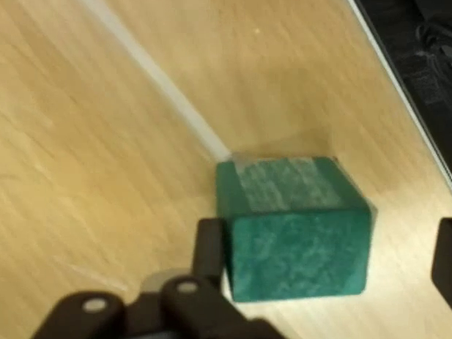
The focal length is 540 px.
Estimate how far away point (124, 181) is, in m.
0.172
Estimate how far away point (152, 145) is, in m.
0.168
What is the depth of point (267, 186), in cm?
15.5
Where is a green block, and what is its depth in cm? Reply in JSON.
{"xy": [297, 256], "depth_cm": 14.7}
